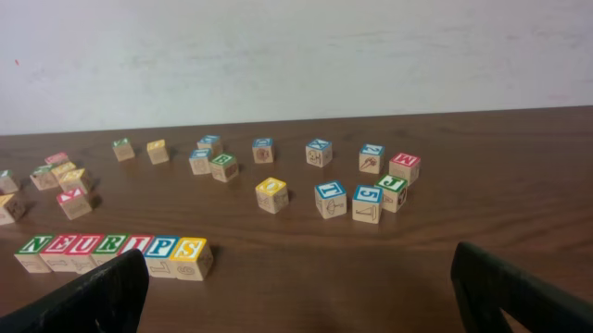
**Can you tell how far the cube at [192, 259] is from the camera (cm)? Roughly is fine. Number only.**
29

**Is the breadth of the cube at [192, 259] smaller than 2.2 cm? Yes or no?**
No.

